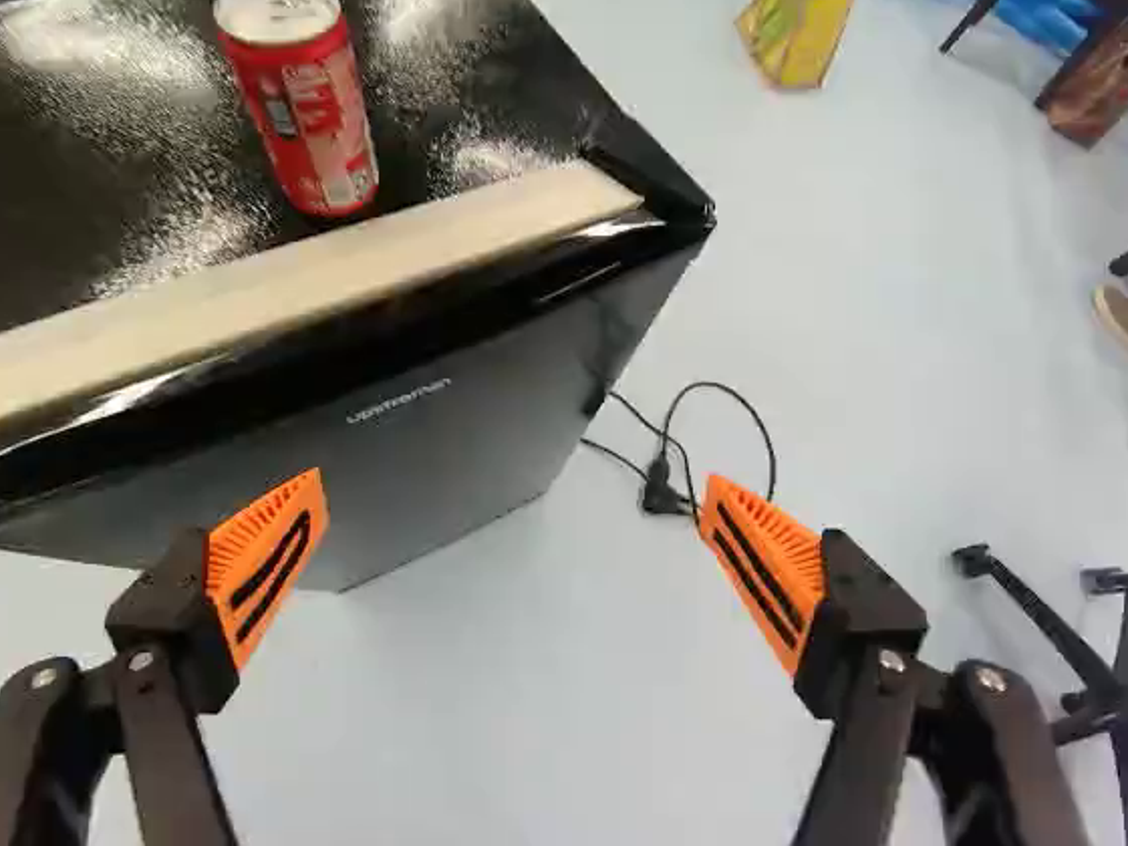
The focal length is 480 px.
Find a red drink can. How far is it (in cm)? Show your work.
Pixel: (313, 109)
Edges: (250, 115), (360, 74)
Size in the image = √((360 − 250)² + (115 − 74)²) = 117 px
True size ≈ 5.8 cm
Distance = focal length × true size / size in the image = 480 × 5.8 / 117 = 23.8 cm
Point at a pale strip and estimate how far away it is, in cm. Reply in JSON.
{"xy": [272, 303], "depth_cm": 27.1}
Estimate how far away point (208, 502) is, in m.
0.33
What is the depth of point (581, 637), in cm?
93.6
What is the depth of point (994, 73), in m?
1.94
